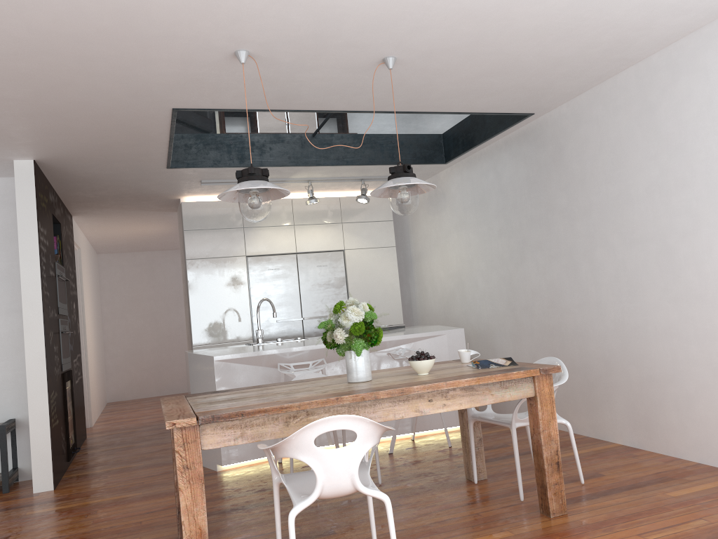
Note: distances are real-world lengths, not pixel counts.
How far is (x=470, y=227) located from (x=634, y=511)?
3.50 metres

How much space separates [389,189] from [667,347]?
80.8 inches

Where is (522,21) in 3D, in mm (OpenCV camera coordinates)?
(843, -1281, 3214)

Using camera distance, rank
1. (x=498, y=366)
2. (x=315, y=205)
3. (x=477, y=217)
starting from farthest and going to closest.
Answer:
(x=315, y=205) → (x=477, y=217) → (x=498, y=366)

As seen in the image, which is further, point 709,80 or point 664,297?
point 664,297

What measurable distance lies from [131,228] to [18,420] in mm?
3719

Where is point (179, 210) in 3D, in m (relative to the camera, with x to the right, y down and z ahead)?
(-2.00, -0.65, 6.93)

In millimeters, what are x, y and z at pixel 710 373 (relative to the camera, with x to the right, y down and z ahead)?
(2045, 606, 3617)

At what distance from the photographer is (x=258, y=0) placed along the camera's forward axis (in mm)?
2748

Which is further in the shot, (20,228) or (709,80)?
(20,228)

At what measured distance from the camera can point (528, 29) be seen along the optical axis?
3315 mm

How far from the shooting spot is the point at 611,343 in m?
4.38

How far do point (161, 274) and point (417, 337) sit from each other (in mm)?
6897

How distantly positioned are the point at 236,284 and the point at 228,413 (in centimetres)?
422

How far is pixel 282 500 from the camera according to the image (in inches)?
150

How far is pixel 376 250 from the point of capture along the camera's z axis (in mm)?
7260

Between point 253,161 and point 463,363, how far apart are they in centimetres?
294

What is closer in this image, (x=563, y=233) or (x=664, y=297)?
(x=664, y=297)

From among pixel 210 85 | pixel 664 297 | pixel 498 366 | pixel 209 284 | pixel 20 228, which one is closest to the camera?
pixel 498 366

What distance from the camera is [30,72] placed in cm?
326

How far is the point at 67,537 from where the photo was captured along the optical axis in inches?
137

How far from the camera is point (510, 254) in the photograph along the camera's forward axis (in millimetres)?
5505

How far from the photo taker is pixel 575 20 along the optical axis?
10.7 feet
